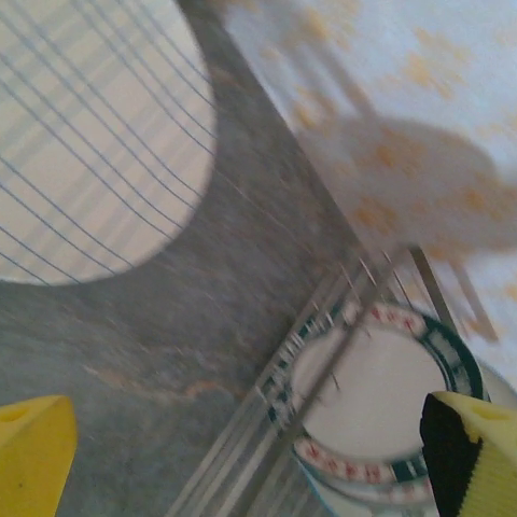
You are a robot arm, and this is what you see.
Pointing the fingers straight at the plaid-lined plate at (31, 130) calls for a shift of 13.5 centimeters to the left and 3.0 centimeters up.
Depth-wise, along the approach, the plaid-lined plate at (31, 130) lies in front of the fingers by 20.0 centimeters.
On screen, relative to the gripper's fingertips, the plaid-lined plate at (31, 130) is higher.
